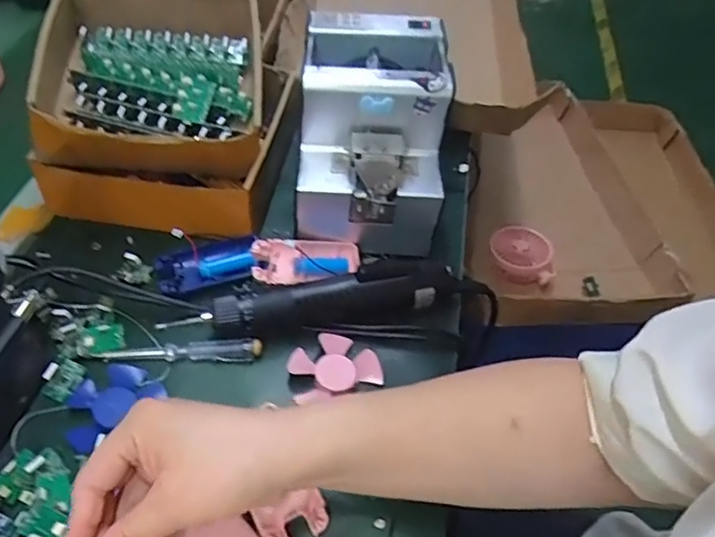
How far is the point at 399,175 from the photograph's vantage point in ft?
1.599

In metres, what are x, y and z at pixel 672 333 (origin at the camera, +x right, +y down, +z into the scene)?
(0.172, 0.035, 0.334)

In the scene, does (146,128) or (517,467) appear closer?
(517,467)

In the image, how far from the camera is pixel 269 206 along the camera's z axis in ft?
1.966

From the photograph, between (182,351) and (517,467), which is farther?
(182,351)

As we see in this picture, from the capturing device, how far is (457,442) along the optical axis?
35.3cm

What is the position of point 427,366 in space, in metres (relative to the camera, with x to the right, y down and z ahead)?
(0.056, 0.080, 0.477)

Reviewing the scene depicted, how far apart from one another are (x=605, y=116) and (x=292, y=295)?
0.928 metres

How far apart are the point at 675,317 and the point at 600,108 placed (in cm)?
91.1

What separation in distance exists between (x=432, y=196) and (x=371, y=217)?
54 millimetres

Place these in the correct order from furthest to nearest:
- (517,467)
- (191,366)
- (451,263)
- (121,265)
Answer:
1. (451,263)
2. (121,265)
3. (191,366)
4. (517,467)

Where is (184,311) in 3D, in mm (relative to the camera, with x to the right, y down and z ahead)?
(-145, 36, 467)

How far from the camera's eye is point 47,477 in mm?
368

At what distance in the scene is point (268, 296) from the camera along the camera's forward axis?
44.3 cm

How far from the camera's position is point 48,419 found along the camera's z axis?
1.315 ft

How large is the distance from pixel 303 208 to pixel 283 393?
0.157 metres

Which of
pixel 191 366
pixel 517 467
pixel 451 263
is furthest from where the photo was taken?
pixel 451 263

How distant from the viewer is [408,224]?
50.5 cm

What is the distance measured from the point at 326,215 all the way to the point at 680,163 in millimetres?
942

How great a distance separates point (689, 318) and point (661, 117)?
100.1cm

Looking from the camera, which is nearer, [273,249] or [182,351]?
[182,351]

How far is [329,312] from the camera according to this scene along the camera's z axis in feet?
1.535

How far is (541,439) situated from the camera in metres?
0.367
